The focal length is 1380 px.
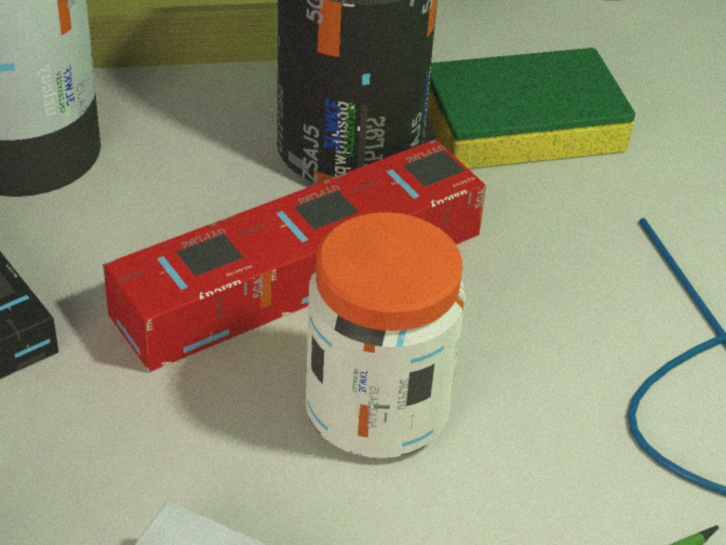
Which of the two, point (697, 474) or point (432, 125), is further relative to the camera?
point (432, 125)

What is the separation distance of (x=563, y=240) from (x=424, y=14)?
5.82 inches

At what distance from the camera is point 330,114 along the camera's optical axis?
2.443ft

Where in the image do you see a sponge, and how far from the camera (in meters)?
(528,107), 0.805 meters

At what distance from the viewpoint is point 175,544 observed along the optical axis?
1.864ft

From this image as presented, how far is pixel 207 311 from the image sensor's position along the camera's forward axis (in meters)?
0.673

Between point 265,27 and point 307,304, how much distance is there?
0.227 metres

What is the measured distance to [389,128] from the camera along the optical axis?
29.73 inches

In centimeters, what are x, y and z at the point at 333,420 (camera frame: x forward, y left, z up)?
(63.1, 1.4, -6.8)

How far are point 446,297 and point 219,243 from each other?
0.505 feet

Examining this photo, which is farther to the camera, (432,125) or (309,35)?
(432,125)

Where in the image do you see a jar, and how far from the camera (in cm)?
[384, 334], 58.7 cm

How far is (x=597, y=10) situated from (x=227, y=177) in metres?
0.307

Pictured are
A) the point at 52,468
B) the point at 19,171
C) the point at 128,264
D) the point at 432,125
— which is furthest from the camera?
the point at 432,125

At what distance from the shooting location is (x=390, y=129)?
0.756m

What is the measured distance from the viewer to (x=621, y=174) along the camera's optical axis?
810mm

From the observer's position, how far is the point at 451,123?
79.2 cm

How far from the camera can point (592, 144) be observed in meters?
0.813

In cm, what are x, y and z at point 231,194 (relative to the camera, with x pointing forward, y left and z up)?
(78.0, 7.4, 4.4)
